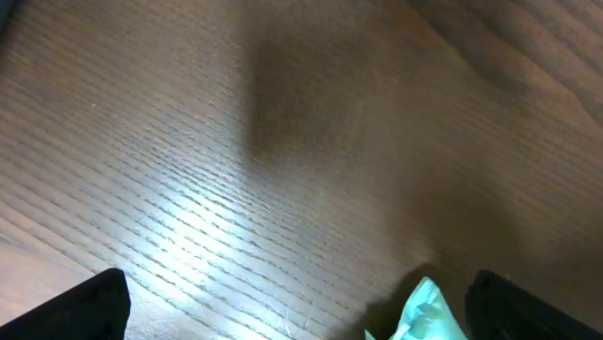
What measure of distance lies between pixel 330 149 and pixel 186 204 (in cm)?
7.8

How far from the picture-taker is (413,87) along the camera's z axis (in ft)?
0.60

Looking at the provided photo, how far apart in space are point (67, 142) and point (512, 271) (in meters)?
0.24

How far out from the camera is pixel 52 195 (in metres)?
0.19

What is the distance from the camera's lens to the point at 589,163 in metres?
0.19

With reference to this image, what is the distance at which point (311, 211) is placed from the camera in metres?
0.19

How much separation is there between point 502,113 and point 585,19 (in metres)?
0.06

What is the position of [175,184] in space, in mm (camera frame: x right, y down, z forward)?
(-64, 7, 187)

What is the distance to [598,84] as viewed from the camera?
0.19 meters

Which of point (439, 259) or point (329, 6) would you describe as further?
point (439, 259)

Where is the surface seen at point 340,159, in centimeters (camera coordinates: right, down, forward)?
(1.9, -0.5, 18.8)

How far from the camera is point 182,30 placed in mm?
176

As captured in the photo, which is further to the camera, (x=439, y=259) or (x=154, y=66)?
(x=439, y=259)

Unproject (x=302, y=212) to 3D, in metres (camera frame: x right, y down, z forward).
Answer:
(0.000, 0.022, 0.192)

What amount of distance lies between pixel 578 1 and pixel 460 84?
0.07m

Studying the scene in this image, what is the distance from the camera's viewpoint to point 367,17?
6.99 inches

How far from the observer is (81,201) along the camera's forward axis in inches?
7.37

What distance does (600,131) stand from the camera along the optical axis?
0.625ft

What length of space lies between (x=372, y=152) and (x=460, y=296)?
9.2cm
